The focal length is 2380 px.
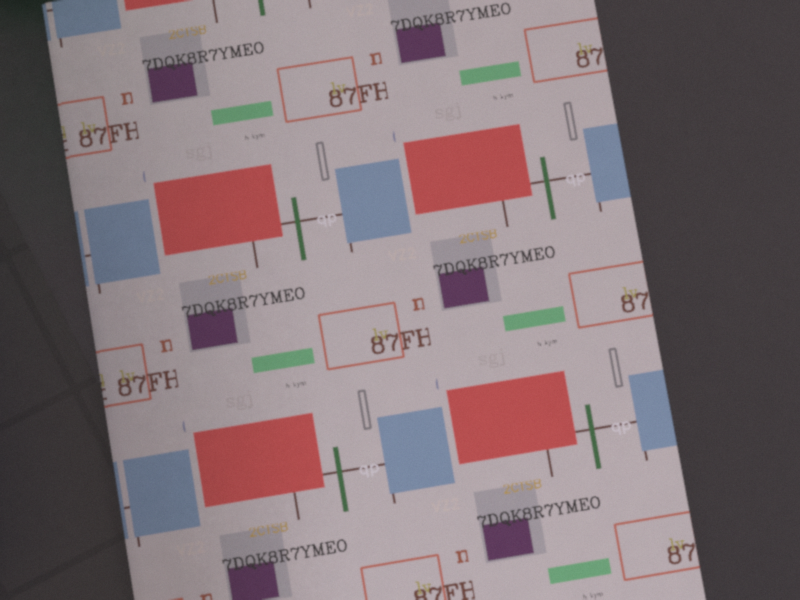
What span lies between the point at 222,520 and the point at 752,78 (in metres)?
0.191

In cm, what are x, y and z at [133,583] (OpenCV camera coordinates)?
(-7.0, 7.4, 62.2)

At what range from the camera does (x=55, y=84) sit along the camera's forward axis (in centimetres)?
63.9

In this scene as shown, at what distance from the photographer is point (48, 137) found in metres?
0.652

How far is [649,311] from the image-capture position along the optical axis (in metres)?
0.635

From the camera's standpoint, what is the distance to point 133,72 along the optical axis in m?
0.639

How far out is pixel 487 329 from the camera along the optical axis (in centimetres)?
63.3

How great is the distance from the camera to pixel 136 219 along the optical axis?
63.4cm

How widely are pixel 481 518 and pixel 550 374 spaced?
0.042m

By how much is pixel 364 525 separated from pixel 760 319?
4.86 inches

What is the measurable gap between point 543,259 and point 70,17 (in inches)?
5.62

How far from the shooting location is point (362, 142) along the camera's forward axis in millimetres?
639

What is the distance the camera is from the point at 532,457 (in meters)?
0.629

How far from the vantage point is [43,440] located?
639 mm

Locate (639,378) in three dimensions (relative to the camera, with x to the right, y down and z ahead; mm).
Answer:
(64, 21, 632)

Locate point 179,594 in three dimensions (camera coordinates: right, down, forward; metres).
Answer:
(-0.057, 0.077, 0.621)

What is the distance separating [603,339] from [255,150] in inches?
4.16

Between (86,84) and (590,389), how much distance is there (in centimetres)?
15.7
